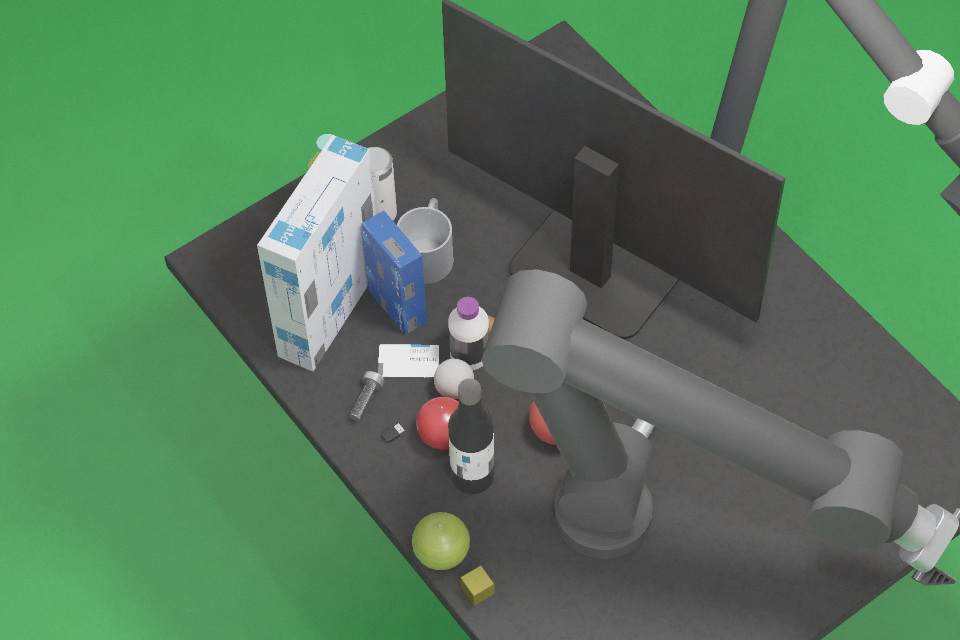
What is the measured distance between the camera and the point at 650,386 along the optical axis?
2.364m

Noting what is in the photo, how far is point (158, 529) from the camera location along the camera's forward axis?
3494 millimetres

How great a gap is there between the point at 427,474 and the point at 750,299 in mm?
504

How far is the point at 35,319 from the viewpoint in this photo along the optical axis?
147.13 inches

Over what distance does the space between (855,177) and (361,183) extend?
1466 millimetres

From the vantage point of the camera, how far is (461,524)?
264.2 centimetres

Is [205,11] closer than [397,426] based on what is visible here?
No

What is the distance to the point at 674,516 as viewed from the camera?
2.709 m

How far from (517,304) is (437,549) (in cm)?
43.5

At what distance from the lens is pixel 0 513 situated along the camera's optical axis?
3.516 meters

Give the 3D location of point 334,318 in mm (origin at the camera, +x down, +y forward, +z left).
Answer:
(-2, 2840, 207)

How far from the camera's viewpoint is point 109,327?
12.221ft

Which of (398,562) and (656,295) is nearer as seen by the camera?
(656,295)

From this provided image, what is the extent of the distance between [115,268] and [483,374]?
1201 millimetres

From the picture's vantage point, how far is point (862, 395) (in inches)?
110.56

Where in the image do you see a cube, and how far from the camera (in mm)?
[477, 585], 2622 mm

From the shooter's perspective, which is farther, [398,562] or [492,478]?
[398,562]

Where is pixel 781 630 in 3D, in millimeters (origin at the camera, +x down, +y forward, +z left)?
(407, 2616, -395)

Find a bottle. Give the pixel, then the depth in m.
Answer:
(471, 441), 2.613 m
